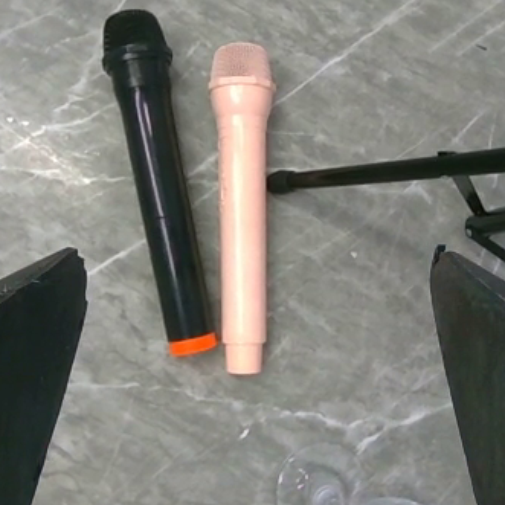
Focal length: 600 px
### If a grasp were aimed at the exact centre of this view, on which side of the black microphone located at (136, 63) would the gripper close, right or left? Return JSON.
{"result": "right"}

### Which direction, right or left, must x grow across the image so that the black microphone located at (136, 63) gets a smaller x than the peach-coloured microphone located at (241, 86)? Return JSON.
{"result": "right"}

